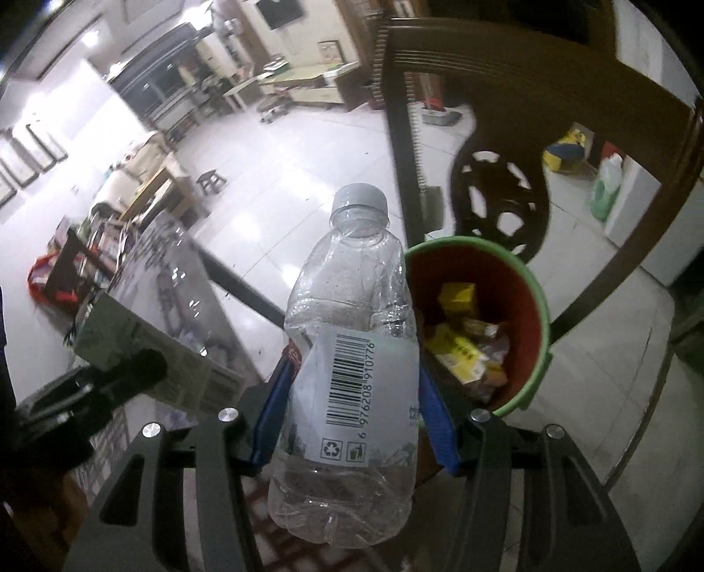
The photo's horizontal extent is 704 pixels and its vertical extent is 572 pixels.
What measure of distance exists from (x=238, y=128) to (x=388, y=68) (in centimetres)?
369.4

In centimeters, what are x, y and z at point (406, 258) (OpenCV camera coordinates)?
(7.4, -5.2, 36.2)

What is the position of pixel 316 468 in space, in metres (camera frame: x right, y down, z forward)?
(-0.013, 0.064, 0.085)

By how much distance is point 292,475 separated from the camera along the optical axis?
8.6 cm

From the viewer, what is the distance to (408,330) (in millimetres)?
117

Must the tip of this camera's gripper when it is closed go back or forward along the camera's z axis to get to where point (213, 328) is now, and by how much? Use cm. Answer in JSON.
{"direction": "forward", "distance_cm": 20.4}

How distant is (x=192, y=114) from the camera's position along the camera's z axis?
4.045m

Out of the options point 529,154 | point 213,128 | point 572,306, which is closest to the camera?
point 529,154

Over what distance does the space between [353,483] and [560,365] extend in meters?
1.024

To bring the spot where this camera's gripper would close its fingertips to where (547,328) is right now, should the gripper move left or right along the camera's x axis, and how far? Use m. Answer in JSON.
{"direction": "right", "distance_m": 0.233}

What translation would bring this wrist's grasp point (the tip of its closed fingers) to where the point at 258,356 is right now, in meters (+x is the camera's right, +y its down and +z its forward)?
(-0.436, 0.243, 1.051)

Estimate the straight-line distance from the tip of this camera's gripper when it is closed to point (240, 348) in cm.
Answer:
25.7

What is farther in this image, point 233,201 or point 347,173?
point 233,201

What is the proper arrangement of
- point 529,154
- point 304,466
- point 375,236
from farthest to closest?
point 529,154
point 375,236
point 304,466

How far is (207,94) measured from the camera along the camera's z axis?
3.619m

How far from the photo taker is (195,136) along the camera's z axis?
3.792m

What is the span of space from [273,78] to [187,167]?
168.2cm

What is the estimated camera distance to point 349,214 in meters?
0.140

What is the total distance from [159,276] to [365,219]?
1.576 ft

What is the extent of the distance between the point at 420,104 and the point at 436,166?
3.024 ft

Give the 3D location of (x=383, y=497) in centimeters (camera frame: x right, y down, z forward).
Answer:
(1.2, 8.1, 8.6)

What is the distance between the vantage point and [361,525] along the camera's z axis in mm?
81

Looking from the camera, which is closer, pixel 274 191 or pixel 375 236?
pixel 375 236

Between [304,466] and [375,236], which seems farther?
[375,236]

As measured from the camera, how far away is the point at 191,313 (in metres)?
0.345

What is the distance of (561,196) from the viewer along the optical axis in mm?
1048

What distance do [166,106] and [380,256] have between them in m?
6.455
